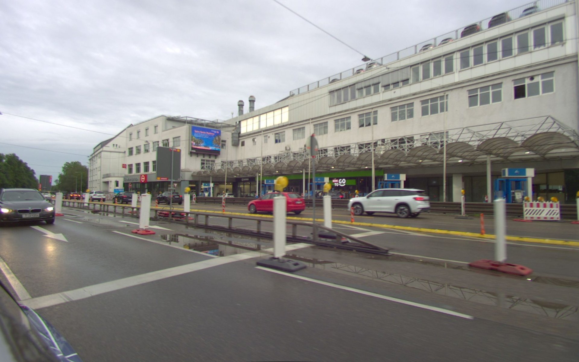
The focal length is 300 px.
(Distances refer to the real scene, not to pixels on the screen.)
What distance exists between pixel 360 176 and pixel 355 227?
26.7 meters

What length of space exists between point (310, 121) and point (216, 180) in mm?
22845

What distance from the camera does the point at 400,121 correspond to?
35184 millimetres

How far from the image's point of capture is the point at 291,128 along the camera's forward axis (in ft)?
161

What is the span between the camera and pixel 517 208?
17.8 m

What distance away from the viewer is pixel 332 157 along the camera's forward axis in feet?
117

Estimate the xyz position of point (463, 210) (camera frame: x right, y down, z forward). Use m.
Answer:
(11.65, 1.95, 19.65)

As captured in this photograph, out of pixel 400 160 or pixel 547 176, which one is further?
pixel 547 176

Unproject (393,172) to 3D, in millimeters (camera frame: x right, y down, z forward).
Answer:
(12674, -827, 35082)

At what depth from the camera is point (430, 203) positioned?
1558cm

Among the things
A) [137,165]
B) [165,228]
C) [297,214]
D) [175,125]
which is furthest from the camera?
[137,165]

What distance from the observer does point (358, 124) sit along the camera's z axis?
39788 millimetres

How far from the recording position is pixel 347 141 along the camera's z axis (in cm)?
4073

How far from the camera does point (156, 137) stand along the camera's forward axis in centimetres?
6214

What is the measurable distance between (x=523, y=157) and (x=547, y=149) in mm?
2173

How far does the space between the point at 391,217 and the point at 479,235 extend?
8940mm

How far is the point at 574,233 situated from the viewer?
34.4 ft

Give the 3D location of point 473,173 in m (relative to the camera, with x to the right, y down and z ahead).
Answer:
(18.58, -0.62, 29.68)

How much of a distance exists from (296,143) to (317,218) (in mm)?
32744

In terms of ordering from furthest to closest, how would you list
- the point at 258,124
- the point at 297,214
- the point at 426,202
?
1. the point at 258,124
2. the point at 297,214
3. the point at 426,202

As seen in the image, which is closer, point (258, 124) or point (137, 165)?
point (258, 124)

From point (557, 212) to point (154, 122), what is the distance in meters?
64.4

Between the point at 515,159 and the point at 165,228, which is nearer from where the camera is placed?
the point at 165,228
